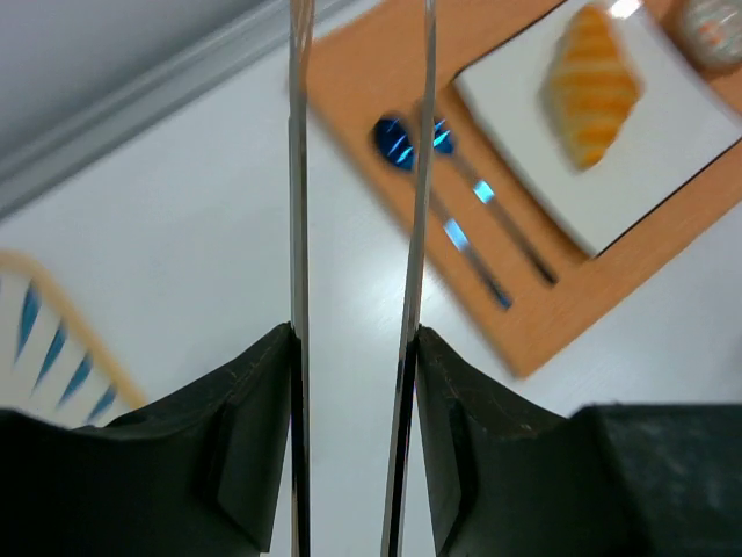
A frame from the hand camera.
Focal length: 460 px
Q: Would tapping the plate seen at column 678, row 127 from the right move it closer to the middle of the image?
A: Yes.
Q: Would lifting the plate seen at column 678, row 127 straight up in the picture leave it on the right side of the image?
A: Yes.
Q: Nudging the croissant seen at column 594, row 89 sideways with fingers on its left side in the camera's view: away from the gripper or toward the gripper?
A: Away from the gripper.
